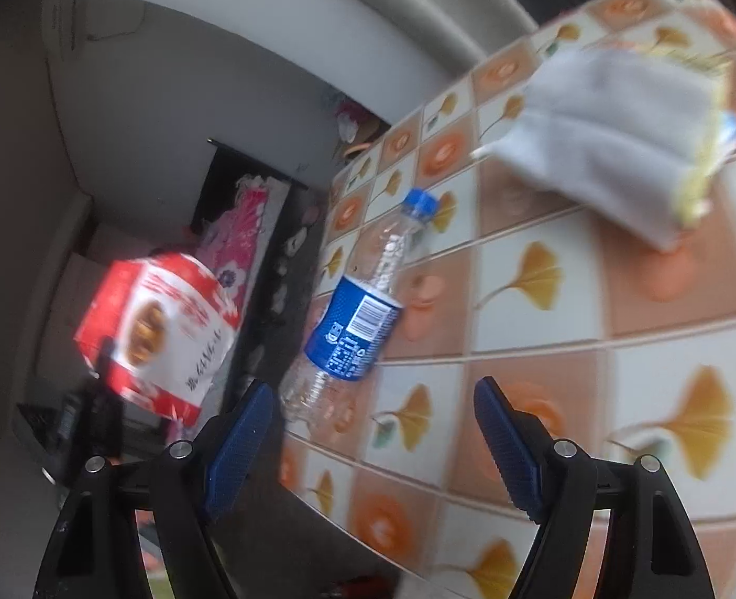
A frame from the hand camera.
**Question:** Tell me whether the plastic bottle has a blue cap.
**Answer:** Yes, the plastic bottle has a blue cap.

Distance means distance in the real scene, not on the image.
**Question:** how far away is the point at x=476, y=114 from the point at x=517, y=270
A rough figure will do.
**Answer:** 20 cm

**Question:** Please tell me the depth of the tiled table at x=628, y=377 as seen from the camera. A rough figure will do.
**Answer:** 11 cm

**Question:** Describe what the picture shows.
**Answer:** A clear plastic bottle with a blue label lies on a surface with a checkered pattern of orange and white leaf-decorated squares, with a crumpled grey-white item at the upper right, a red and white package at the left, and black gripper fingers with blue pads in the foreground.

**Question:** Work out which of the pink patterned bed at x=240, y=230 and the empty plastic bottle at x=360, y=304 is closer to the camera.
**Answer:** the empty plastic bottle

